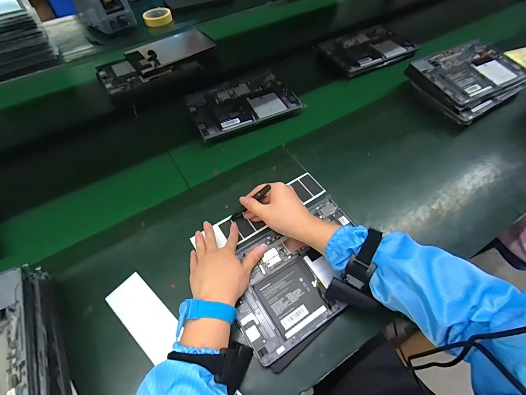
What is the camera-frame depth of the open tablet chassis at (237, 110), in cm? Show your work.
Opposite edges: (193, 120), (289, 89)
True size across the view ≈ 24.7 cm
Apparent size = √((289 − 193)² + (120 − 89)²) = 101 px
Focal length ≈ 280 px
Distance from the camera = focal length × true size ÷ apparent size = 280 × 24.7 ÷ 101 = 68.5 cm
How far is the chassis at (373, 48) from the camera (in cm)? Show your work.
Opposite edges: (317, 45), (417, 49)
True size across the view ≈ 28.7 cm
Apparent size = √((417 − 317)² + (49 − 45)²) = 100 px
Distance from the camera = focal length × true size ÷ apparent size = 280 × 28.7 ÷ 100 = 80.4 cm
